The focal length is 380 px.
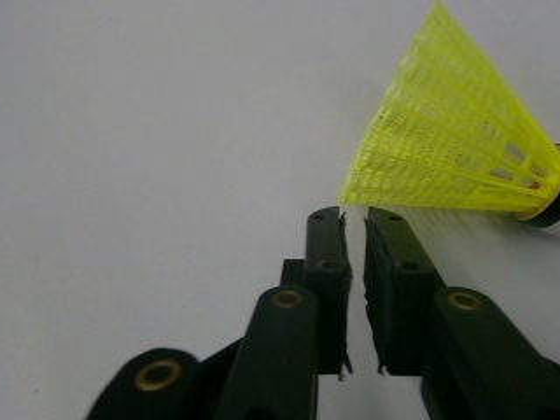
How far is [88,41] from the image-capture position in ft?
0.659

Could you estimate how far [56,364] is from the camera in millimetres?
146

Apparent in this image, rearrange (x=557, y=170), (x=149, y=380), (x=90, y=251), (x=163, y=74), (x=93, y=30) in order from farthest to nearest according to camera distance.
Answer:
1. (x=93, y=30)
2. (x=163, y=74)
3. (x=90, y=251)
4. (x=557, y=170)
5. (x=149, y=380)

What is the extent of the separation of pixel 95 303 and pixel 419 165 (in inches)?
5.03

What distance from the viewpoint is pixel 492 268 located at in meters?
0.120

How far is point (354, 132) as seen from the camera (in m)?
0.150

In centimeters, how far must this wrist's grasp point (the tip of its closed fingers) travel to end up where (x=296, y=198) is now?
3.8

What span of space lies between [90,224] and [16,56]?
0.111m

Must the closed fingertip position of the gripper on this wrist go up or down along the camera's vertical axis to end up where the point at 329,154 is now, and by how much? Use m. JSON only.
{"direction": "up", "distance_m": 0.028}

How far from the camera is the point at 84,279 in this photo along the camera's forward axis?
155mm

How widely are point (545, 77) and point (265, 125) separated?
0.112 m

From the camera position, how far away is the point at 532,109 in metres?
0.135

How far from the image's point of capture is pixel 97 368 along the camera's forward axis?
14.1cm

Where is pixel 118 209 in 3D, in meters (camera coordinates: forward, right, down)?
(0.163, -0.066, 0.000)

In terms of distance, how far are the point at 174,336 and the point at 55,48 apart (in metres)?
0.163

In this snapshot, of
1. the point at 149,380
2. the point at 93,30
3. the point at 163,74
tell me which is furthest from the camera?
the point at 93,30

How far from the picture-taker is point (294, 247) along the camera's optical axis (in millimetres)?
139

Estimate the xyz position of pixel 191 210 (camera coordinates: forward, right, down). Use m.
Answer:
(0.154, -0.034, 0.000)

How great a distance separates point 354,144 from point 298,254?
0.049 metres

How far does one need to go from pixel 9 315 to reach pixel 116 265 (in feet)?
0.151

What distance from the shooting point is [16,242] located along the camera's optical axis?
168 millimetres

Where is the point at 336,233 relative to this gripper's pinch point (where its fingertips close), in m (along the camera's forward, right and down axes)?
(-0.026, -0.006, -0.001)

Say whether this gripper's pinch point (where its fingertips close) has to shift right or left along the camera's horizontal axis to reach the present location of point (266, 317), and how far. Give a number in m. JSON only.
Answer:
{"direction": "left", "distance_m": 0.021}

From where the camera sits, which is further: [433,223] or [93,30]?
[93,30]

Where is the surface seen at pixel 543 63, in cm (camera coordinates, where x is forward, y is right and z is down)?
(14.1, 10.4, -5.8)

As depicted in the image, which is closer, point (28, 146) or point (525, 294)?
point (525, 294)

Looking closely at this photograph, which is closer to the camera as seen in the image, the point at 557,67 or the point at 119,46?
the point at 557,67
